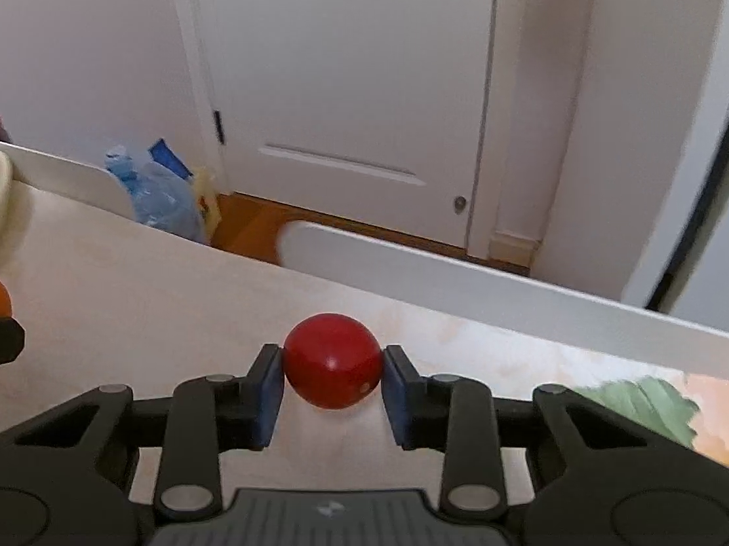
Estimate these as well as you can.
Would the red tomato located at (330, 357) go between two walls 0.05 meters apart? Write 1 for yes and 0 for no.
1

